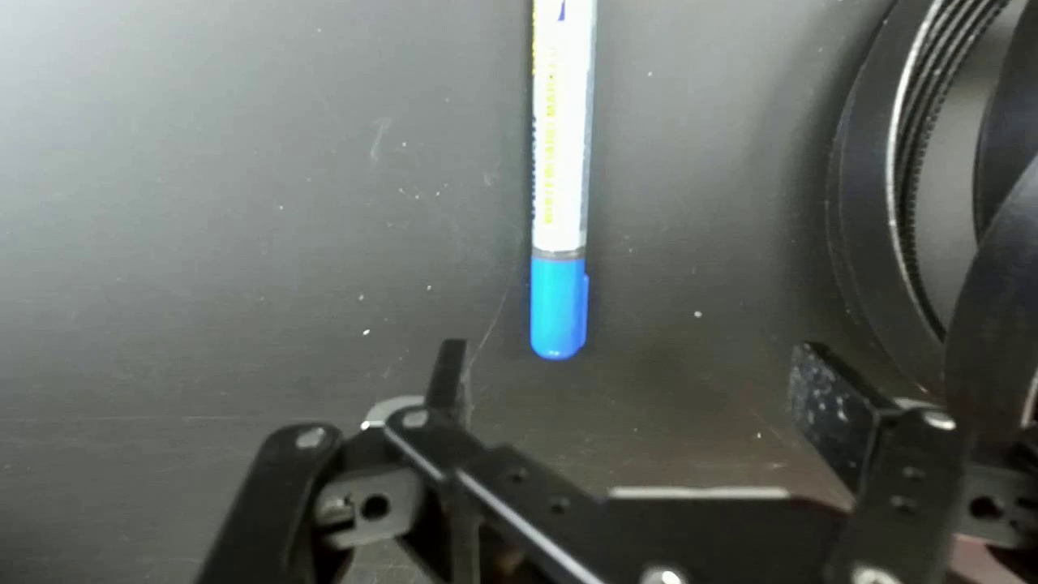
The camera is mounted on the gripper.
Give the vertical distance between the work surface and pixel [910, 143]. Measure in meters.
0.032 m
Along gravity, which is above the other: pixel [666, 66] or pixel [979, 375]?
Pixel [979, 375]
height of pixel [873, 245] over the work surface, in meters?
0.032 m
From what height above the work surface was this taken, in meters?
0.202 m
